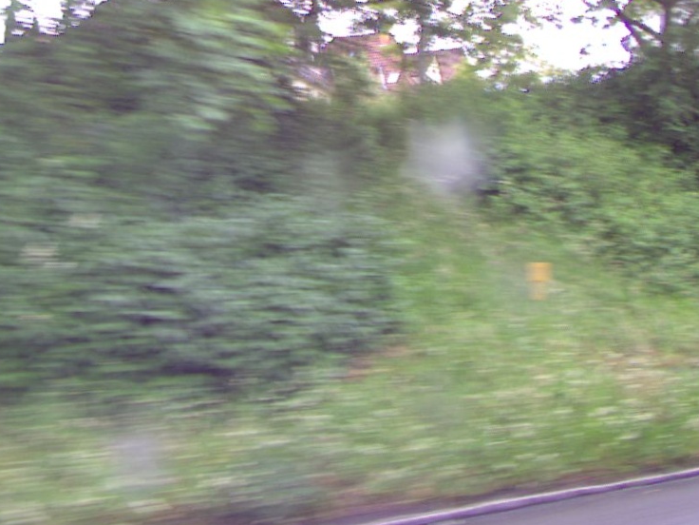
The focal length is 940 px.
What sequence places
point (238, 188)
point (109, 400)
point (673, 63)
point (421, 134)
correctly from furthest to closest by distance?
point (673, 63) → point (421, 134) → point (238, 188) → point (109, 400)

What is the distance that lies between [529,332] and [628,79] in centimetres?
1022

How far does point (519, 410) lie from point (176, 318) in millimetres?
3121

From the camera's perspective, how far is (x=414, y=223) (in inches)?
483

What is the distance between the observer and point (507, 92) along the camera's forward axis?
16112 millimetres

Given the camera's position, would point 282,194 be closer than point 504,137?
Yes

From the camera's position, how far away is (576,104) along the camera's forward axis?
1817cm

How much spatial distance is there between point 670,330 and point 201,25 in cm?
742

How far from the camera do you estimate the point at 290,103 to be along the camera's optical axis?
14.3m

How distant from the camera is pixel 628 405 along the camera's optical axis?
867 cm

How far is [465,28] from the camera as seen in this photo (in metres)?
11.4

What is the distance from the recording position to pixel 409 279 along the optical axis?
9763 mm

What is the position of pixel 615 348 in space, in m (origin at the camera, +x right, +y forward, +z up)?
(2.92, 11.45, -0.93)

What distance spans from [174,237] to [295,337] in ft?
4.04

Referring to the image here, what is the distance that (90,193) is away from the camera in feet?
23.4

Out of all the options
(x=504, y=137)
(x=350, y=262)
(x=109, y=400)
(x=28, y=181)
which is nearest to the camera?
(x=109, y=400)

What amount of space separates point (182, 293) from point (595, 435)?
367cm

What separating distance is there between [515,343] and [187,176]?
350cm

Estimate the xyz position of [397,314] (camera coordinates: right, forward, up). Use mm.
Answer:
(455, 9997, -514)

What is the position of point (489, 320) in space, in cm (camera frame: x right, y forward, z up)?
(136, 1000, -56)

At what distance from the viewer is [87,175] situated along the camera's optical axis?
799 cm

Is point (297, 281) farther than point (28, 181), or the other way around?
point (297, 281)
